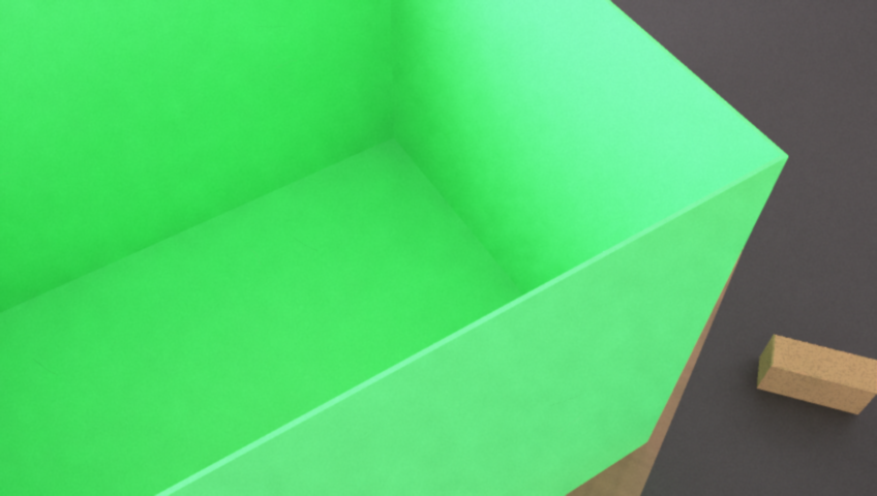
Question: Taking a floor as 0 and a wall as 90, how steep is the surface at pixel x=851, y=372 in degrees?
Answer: 0 deg

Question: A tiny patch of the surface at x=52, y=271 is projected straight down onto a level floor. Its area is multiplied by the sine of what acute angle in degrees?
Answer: 0 deg

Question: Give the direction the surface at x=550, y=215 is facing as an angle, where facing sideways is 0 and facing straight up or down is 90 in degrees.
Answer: 0 deg

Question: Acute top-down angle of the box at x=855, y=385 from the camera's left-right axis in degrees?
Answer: 16 deg

